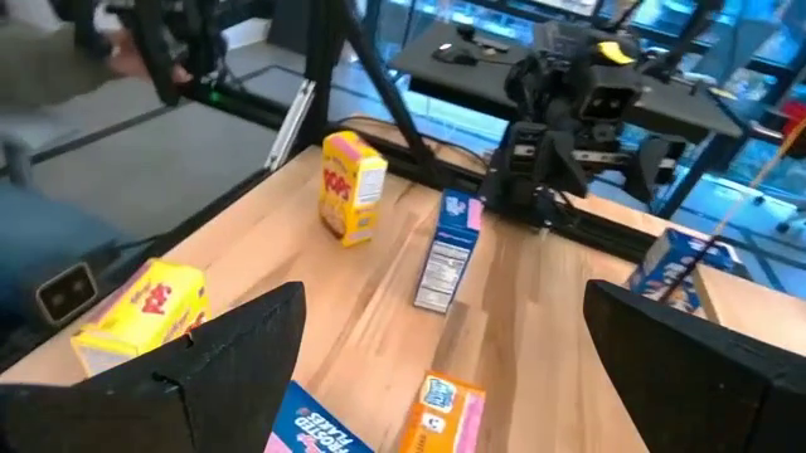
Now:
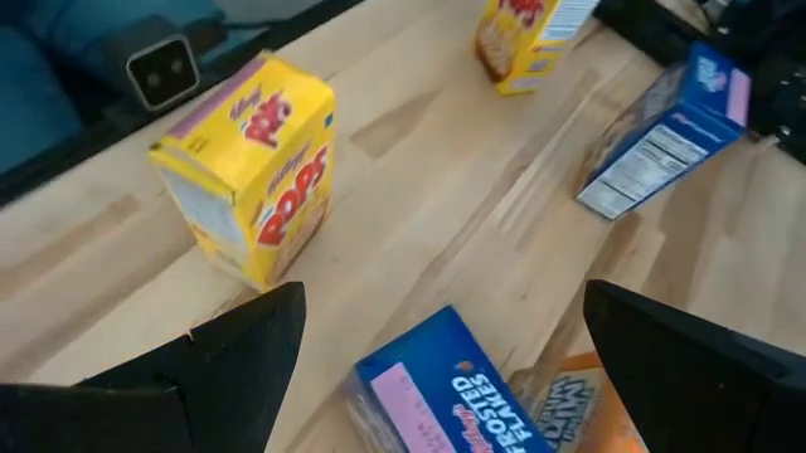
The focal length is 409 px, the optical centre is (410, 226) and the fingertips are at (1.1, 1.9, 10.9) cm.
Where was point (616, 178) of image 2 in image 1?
[431, 282]
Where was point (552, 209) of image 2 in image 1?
[398, 317]
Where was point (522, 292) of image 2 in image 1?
[386, 384]
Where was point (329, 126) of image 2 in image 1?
[202, 296]
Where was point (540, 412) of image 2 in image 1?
out of view
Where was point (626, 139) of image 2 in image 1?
[427, 254]
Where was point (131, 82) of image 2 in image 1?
[39, 306]
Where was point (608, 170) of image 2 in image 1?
[424, 278]
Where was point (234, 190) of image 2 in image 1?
[138, 347]
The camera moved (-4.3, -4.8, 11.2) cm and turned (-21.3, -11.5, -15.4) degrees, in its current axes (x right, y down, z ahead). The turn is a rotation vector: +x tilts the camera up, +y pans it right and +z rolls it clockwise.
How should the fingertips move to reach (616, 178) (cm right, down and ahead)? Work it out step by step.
Same point in image 1: (431, 282)
Lens distortion: small
Corrected for the turn = (431, 282) rotated by (21.3, 11.5, 15.4) degrees = (521, 144)
Disparity in x = 521 - 616 = -95 px
Pixels from centre = 521 - 410 = 111 px
Depth = (focal length · move right - pixels from centre · move ahead) / disparity = (409 · (-4.3) - 111 · 11.2) / (-95) = (-1758.7 - 1243.2) / (-95) = -3001.9 / (-95) = 31.6 cm
Right of the camera = (x - centre x) · depth / focal length = (616 - 410) · 31.6 / 409 = 15.9 cm
Down from the camera = (y - centre y) · depth / focal length = (178 - 226) · 31.6 / 409 = -3.7 cm
From the fingertips = (right, down, depth) - fingertips = (15.9, -3.7, 31.6) - (1.1, 1.9, 10.9) = (14.8, -5.6, 20.7) cm
Between the fingers? no
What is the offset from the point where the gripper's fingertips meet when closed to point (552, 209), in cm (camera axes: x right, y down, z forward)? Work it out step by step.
Same point in image 1: (398, 317)
Lens distortion: small
Corrected for the turn = (398, 317) rotated by (21.3, 11.5, 15.4) degrees = (477, 169)
Disparity in x = 477 - 552 = -75 px
Pixels from centre = 477 - 410 = 67 px
Depth = (focal length · move right - pixels from centre · move ahead) / disparity = (409 · (-4.3) - 67 · 11.2) / (-75) = (-1758.7 - 750.4) / (-75) = -2509.1 / (-75) = 33.5 cm
Right of the camera = (x - centre x) · depth / focal length = (552 - 410) · 33.5 / 409 = 11.6 cm
Down from the camera = (y - centre y) · depth / focal length = (209 - 226) · 33.5 / 409 = -1.4 cm
From the fingertips = (right, down, depth) - fingertips = (11.6, -1.4, 33.5) - (1.1, 1.9, 10.9) = (10.5, -3.3, 22.6) cm
Between the fingers? no
